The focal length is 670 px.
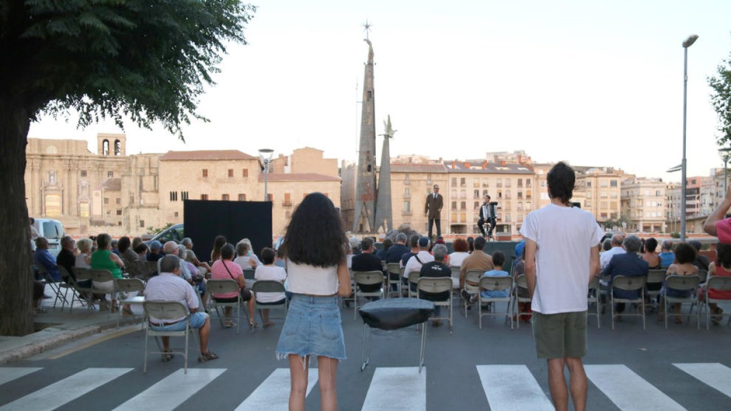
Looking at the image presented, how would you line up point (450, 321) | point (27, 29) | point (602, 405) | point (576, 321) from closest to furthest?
point (576, 321), point (602, 405), point (27, 29), point (450, 321)

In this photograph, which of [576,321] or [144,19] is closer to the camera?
[576,321]

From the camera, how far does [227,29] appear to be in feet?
35.2

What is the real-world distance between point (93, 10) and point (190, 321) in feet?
13.0

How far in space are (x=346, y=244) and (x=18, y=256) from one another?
671cm

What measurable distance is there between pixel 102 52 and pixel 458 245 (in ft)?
23.2

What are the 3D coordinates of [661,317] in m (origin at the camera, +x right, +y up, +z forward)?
(4.83, -1.83, 10.91)

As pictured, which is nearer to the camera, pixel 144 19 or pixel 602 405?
pixel 602 405

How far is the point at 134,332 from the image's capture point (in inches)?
399

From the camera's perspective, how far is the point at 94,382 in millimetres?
6836

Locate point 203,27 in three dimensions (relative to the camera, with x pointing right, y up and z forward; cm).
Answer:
(-248, 273, 1027)

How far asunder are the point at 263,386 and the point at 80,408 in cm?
166

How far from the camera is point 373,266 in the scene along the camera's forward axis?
1137 centimetres

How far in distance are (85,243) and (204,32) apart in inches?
195

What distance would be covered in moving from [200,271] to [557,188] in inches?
356

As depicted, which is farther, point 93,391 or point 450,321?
point 450,321

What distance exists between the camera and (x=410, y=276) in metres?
11.2

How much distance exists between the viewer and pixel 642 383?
645 cm

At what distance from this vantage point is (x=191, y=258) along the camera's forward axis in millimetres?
13312

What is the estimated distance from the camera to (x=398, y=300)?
717 cm

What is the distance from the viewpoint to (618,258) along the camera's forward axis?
1054cm

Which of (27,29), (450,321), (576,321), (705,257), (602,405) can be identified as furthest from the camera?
(705,257)

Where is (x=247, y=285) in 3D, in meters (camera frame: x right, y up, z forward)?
(-1.98, -1.34, 11.27)
